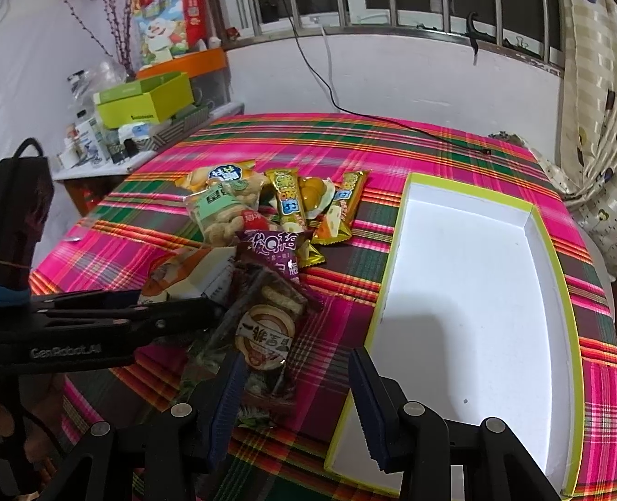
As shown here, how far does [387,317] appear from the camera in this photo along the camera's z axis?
19.3 centimetres

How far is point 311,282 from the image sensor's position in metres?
0.228

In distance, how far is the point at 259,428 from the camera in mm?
144

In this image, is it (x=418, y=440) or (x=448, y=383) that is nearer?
(x=418, y=440)

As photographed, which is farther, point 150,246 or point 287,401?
point 150,246

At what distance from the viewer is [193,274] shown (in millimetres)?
159

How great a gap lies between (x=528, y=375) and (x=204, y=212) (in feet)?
0.936

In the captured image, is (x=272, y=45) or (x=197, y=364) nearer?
(x=197, y=364)

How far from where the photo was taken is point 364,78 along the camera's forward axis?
68.4 cm

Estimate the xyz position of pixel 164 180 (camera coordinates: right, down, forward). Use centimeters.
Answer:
(-24.1, -12.4, 42.3)

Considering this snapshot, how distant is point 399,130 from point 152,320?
1.687 feet

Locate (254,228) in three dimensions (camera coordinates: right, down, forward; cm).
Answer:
(-4.5, -1.8, 23.1)

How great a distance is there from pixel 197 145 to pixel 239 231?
0.411 metres

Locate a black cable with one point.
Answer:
(434,135)

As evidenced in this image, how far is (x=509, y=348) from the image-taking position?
0.522 ft

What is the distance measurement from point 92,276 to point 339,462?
0.326m

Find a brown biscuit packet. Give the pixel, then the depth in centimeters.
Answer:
(267, 332), 16.2 centimeters

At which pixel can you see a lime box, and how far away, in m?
[145, 98], 0.531 m

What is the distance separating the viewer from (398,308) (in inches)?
7.75

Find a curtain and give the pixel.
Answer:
(609, 153)

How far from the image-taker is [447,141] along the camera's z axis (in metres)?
0.435
